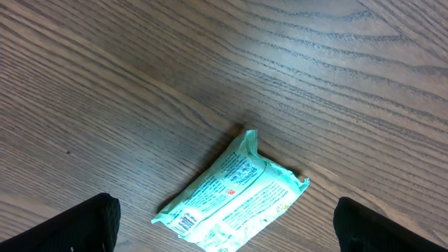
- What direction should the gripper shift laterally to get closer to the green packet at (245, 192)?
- Right
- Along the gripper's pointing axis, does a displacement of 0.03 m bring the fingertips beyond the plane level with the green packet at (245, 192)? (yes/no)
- No
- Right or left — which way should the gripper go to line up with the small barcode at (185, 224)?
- Left
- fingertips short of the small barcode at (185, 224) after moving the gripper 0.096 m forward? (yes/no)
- No
